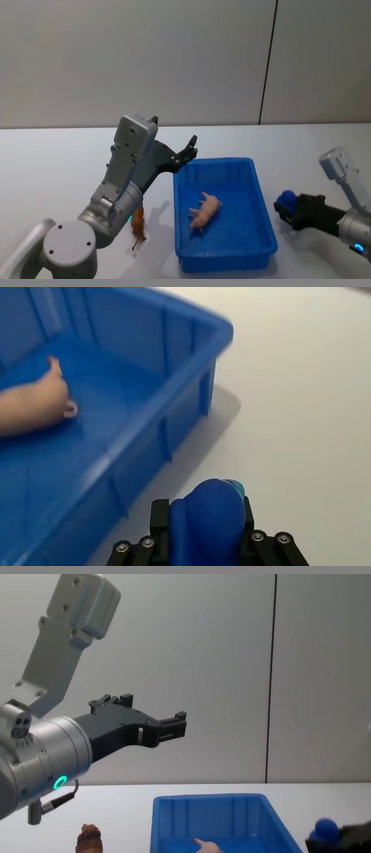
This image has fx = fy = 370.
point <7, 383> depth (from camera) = 0.286 m
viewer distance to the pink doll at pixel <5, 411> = 0.233 m
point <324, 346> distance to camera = 0.328 m
